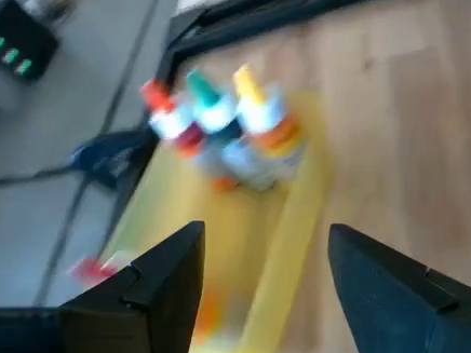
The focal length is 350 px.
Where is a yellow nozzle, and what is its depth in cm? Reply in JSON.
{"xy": [250, 91], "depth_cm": 20.4}
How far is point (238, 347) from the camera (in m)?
0.185
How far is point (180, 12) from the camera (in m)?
0.484
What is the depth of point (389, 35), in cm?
32.2
